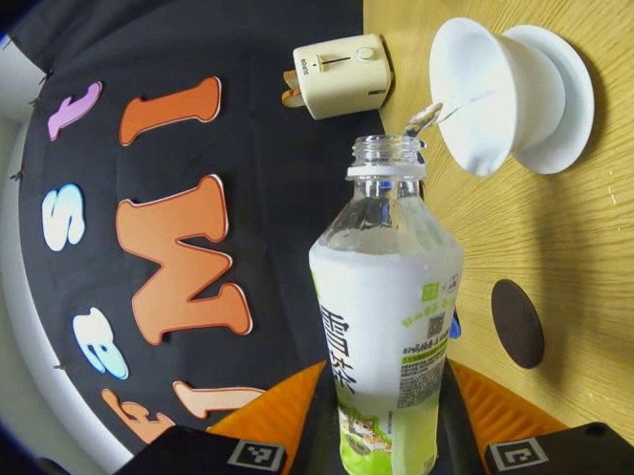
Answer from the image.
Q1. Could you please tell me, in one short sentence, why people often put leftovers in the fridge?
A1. Keeping leftovers cold slows the growth of bacteria, so the food stays safe to eat for longer.

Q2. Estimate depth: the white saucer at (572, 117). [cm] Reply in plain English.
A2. Maybe 7.8 centimeters.

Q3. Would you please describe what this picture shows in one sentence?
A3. A gripper holds a clear, open bottle with a white and green label near a white cup on a saucer, with a wooden table, a small cream toaster, a dark round disc and a black backdrop with colourful letters around it.

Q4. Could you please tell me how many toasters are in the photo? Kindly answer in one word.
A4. One

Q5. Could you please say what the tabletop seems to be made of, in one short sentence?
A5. The tabletop seems to be made of light-coloured wood.

